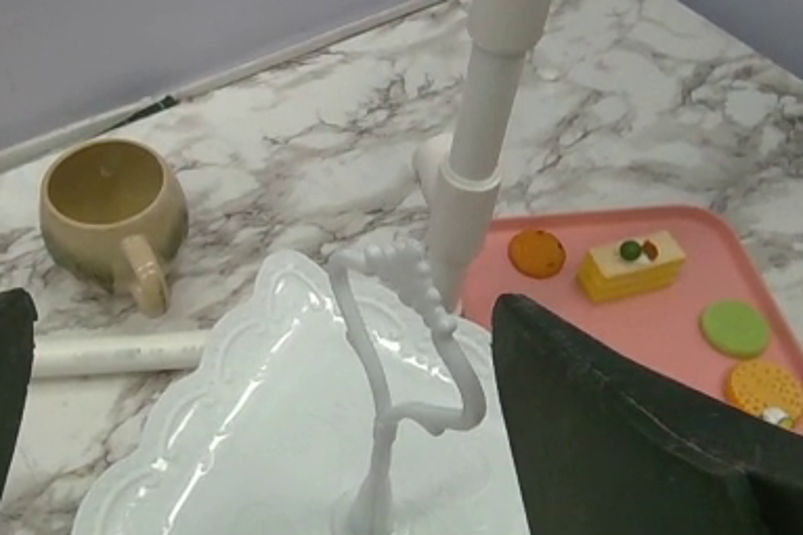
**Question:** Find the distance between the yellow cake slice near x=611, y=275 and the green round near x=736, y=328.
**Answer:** 3.8 inches.

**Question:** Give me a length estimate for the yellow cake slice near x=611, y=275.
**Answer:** 2.9 inches.

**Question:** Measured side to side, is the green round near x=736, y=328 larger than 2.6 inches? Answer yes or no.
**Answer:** No.

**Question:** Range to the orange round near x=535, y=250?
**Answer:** 24.3 inches.

